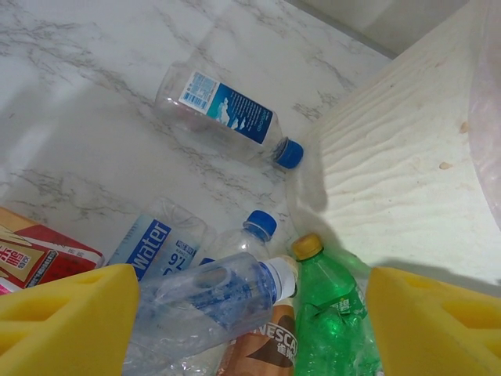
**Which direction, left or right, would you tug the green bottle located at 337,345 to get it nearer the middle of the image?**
left

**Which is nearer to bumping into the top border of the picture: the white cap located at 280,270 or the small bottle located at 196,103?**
the small bottle

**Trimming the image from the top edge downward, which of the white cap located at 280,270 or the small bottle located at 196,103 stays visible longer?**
the white cap

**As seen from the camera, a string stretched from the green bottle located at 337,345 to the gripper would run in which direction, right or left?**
left

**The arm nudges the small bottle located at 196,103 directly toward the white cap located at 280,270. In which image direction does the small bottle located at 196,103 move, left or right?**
right

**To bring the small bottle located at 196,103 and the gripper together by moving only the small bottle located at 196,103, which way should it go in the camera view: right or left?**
right

